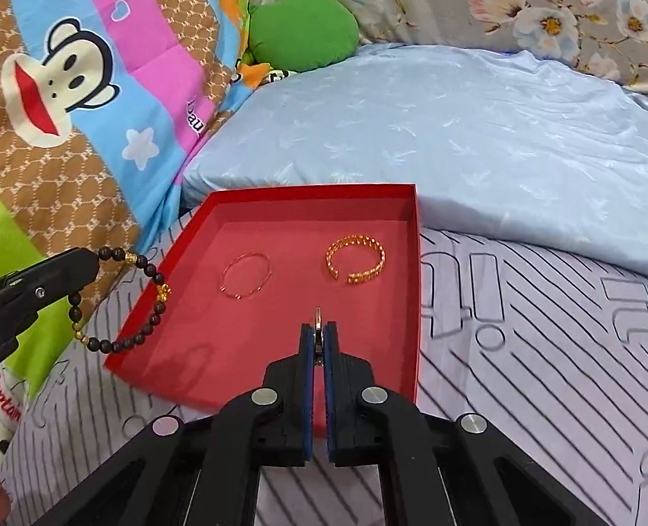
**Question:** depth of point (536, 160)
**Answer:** 0.336 m

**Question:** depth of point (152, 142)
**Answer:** 0.392 m

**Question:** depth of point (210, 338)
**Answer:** 0.274 m

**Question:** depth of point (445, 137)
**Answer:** 0.395 m

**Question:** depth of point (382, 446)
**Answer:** 0.065 m

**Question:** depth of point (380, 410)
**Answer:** 0.072 m

